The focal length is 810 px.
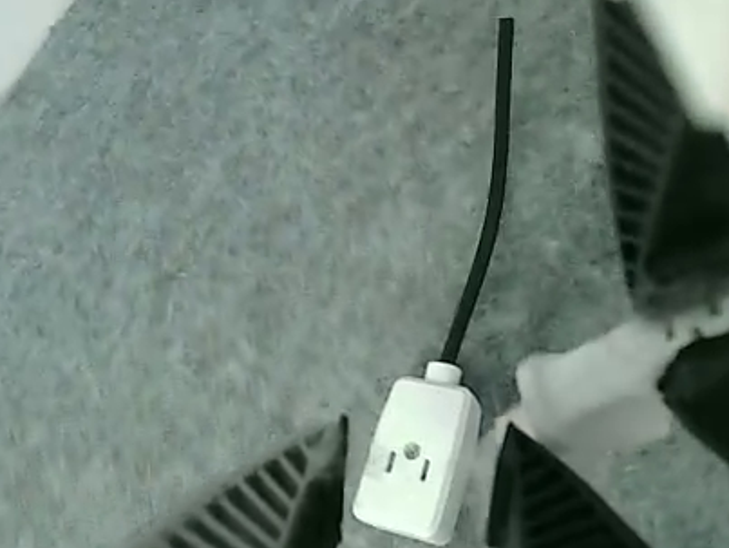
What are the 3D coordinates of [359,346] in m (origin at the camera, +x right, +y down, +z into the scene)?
(-0.002, 0.024, 0.274)

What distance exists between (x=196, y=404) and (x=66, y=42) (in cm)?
17.0

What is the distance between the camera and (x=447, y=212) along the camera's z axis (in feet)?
0.869

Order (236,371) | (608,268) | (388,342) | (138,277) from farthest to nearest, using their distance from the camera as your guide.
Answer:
(138,277), (236,371), (388,342), (608,268)

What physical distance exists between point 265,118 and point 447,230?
0.087 m

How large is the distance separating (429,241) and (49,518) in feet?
0.622

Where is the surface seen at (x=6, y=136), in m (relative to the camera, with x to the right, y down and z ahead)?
(-0.156, -0.060, 0.366)

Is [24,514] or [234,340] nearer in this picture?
[234,340]

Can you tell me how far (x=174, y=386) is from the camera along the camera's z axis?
1.007ft

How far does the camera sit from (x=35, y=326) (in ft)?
1.126

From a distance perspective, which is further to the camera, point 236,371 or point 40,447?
point 40,447

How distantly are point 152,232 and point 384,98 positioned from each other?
0.107 metres

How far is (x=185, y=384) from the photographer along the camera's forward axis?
0.305 m

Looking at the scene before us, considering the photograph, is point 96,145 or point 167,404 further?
point 96,145

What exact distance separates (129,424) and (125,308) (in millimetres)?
45

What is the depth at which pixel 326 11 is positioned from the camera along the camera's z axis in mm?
298

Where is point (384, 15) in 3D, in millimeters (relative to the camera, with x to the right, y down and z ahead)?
(7, -90, 286)

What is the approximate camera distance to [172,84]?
32.7 cm

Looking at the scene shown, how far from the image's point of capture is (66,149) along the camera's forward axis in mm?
348

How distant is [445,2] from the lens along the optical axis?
27.5 cm

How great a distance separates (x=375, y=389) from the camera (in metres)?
0.269

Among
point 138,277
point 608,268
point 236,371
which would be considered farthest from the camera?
point 138,277

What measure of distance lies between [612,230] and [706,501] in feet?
0.265
